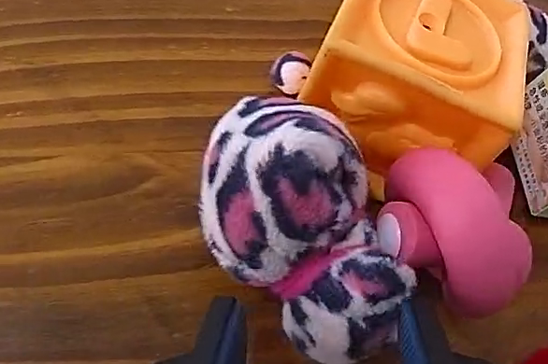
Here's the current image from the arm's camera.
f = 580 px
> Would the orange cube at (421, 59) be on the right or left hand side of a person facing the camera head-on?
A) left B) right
A
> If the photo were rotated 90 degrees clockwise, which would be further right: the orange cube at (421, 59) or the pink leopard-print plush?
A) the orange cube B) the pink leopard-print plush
A
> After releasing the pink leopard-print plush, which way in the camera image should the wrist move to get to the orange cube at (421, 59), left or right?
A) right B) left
A
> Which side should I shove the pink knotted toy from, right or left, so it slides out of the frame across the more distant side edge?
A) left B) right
B
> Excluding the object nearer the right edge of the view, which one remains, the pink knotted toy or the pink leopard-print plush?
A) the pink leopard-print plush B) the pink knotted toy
A
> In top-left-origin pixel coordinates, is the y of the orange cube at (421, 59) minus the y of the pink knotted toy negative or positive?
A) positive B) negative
B
